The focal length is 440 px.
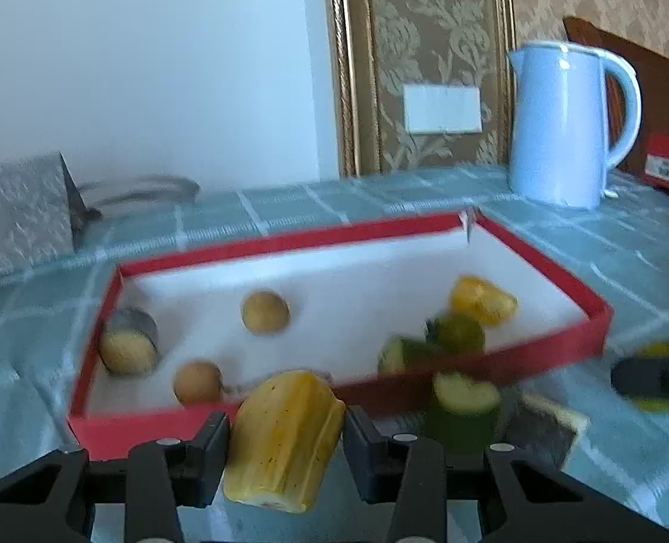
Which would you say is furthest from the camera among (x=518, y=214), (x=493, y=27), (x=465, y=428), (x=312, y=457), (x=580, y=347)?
(x=493, y=27)

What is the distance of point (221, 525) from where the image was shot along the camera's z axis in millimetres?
161

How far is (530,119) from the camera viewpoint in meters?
0.57

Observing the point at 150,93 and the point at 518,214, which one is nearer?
the point at 518,214

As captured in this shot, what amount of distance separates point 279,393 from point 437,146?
2.506ft

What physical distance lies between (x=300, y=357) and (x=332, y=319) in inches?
1.86

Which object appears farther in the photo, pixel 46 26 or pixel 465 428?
pixel 46 26

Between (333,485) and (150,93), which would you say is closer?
(333,485)

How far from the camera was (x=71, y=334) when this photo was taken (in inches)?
11.63

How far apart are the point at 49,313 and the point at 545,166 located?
2.035ft

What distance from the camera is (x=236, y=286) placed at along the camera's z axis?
351 mm

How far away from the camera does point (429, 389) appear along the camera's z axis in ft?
0.69

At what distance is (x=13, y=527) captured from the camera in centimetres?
4.9

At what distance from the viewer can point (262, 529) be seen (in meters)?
0.16

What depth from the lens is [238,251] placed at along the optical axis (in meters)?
0.36

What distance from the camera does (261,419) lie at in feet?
0.42

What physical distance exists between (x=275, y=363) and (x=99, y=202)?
43.3 centimetres

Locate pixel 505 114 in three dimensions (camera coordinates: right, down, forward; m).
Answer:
(0.359, -0.329, 0.842)

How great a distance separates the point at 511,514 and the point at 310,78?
81.6cm

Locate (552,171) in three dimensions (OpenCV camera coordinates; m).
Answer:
(0.306, -0.144, 0.562)

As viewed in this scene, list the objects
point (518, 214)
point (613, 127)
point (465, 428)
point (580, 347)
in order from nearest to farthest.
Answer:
point (465, 428)
point (580, 347)
point (518, 214)
point (613, 127)

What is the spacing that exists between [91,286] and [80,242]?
145 millimetres

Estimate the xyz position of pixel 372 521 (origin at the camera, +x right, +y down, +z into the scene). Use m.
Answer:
(0.018, 0.103, 0.164)
